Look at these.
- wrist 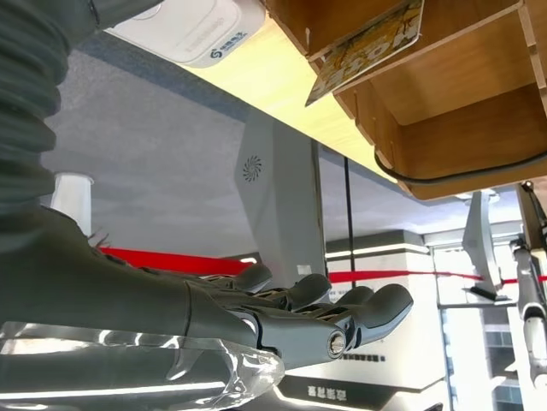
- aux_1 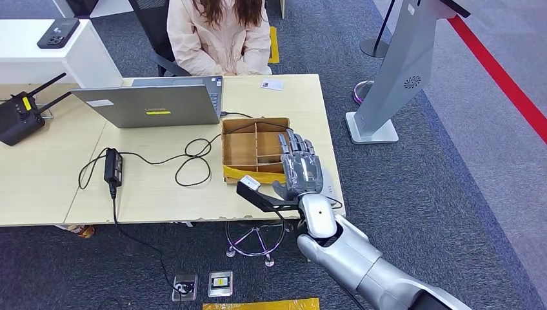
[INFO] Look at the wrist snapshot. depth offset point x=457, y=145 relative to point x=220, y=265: -947 mm
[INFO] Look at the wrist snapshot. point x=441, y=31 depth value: 175 mm
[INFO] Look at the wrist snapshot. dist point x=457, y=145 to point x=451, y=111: 28 mm
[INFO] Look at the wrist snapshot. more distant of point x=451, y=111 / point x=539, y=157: point x=451, y=111
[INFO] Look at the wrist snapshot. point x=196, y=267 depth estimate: 1121 mm
